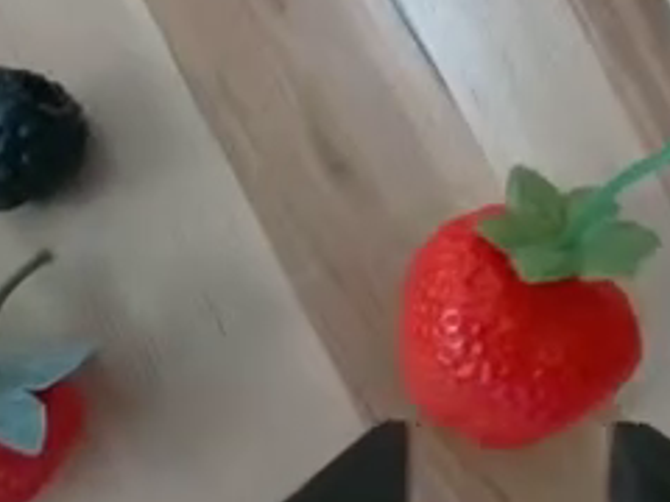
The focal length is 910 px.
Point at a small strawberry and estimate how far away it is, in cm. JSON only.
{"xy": [523, 341], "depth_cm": 13.5}
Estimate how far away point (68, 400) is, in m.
0.17
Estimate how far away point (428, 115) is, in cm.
17.2
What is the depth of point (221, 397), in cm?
17.3
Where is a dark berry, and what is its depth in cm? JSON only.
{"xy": [20, 132], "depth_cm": 15.7}
